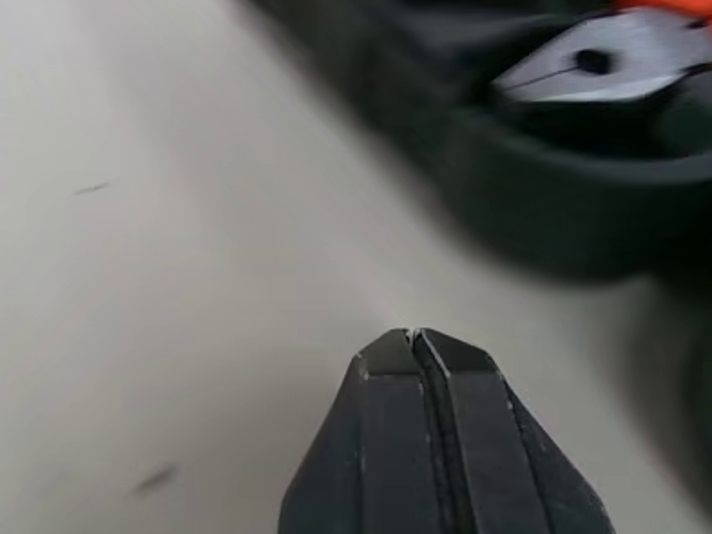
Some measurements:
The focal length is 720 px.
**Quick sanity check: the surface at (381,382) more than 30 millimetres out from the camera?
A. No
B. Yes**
B

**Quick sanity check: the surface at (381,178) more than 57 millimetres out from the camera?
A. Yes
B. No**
A

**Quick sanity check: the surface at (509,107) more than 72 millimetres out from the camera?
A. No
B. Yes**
B

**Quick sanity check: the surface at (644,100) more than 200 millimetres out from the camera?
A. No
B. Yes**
A

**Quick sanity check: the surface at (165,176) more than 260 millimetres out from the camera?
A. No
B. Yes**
A

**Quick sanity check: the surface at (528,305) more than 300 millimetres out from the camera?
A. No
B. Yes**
A

